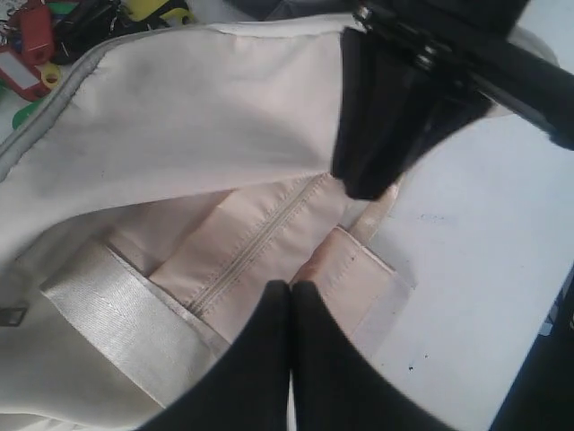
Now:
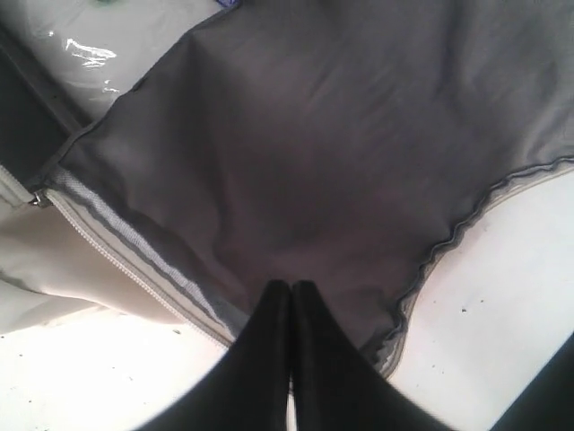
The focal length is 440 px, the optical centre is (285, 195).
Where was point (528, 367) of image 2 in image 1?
[482, 416]
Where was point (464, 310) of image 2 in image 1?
[411, 367]
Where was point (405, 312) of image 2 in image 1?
hidden
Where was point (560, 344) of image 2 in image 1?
[507, 387]
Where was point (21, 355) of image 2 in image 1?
out of view
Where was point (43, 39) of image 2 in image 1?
out of view
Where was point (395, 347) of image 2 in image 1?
hidden
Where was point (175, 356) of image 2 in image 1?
out of view
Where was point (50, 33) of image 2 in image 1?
out of view
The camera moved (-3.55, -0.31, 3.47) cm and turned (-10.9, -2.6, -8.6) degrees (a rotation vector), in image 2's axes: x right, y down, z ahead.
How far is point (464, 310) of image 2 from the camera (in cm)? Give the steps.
Match in image 1: (411, 367)
Lens distortion: small
With the camera's turn undone = (411, 367) rotated by (10.9, 2.6, 8.6) degrees = (405, 295)
Parallax in x = 405 - 464 = -59 px
Pixels from centre = 405 - 285 = 120 px
Depth = (focal length * move right - pixels from centre * move ahead) / parallax = (440 * (-3.55) - 120 * 3.47) / (-59) = (-1562 - 416.4) / (-59) = -1978.4 / (-59) = 33.5 cm
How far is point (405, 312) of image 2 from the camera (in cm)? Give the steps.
Match in image 1: hidden, so can't triangulate
Depth by eye ~ 29.7 cm
